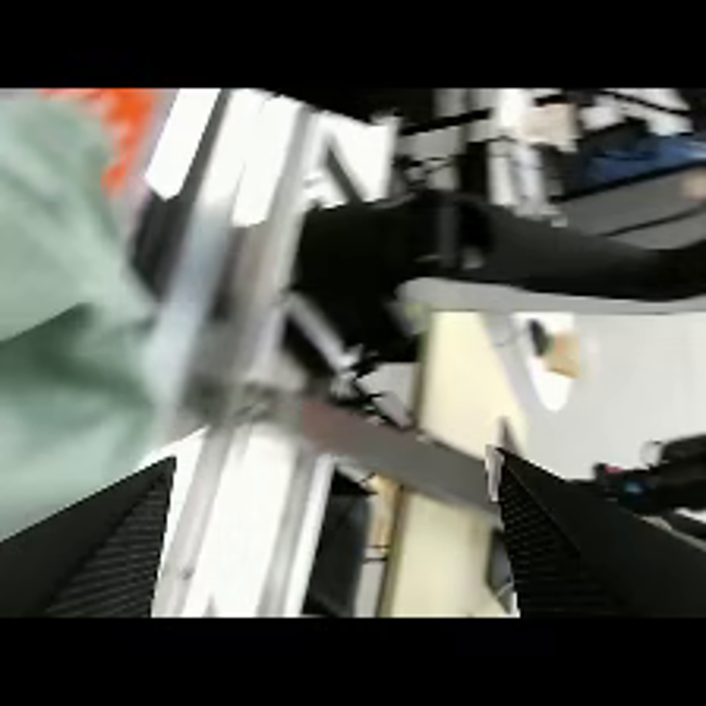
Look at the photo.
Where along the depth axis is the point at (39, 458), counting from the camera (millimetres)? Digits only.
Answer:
427
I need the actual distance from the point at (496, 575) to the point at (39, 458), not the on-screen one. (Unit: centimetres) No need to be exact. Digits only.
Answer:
83
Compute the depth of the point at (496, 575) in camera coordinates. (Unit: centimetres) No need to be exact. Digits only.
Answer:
110
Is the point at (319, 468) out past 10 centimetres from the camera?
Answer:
yes
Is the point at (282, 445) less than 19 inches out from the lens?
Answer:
no
